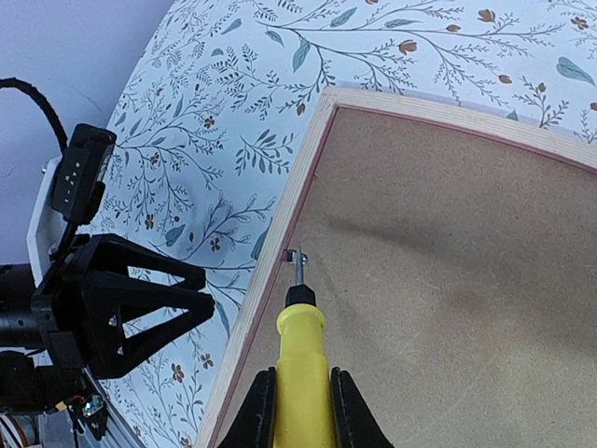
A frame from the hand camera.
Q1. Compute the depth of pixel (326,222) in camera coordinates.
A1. 0.207 m.

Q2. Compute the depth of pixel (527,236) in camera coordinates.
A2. 0.145 m.

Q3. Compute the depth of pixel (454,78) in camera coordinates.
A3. 0.192 m.

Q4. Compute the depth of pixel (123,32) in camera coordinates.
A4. 0.441 m.

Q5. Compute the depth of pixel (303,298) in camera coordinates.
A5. 0.127 m.

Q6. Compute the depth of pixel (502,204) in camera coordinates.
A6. 0.155 m.

